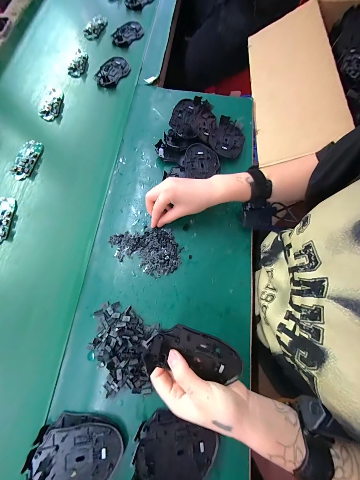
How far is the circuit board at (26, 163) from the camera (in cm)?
43.9
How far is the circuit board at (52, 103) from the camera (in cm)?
49.2
